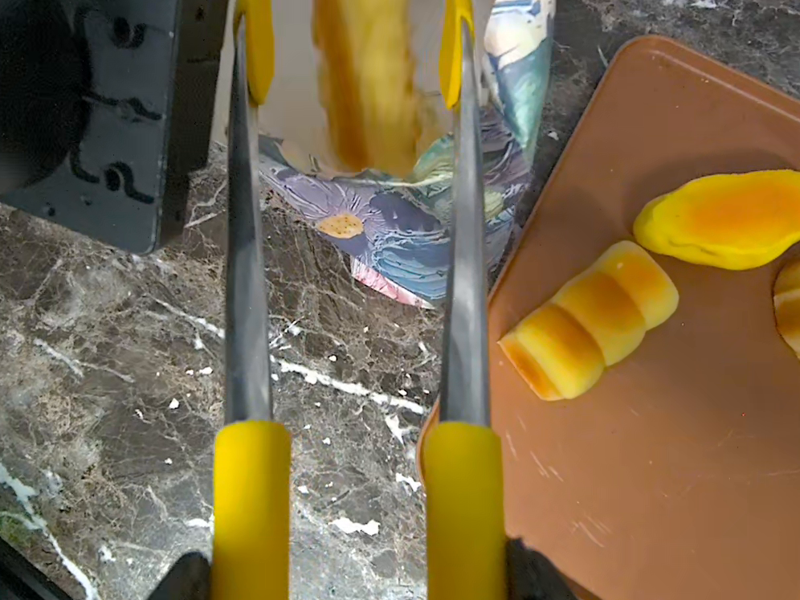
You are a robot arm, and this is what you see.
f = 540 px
<question>how much further does the gripper need to advance to be level with the tray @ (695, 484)</question>
<answer>0.199 metres</answer>
<question>sideways move needed to align with the tray?</question>
<answer>Right: 0.225 metres</answer>
